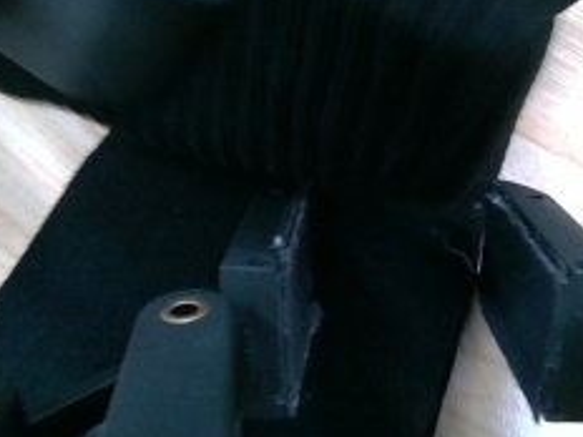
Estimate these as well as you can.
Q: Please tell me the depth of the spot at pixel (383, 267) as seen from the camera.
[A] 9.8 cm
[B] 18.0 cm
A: A
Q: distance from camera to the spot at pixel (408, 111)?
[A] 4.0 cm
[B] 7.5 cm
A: B
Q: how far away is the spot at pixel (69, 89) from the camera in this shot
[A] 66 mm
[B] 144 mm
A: A
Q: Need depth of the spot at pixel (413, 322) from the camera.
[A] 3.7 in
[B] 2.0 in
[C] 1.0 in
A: A
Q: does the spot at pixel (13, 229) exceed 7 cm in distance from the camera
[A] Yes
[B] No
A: A
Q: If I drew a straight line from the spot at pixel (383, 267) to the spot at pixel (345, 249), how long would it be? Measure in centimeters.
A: 0.8 cm
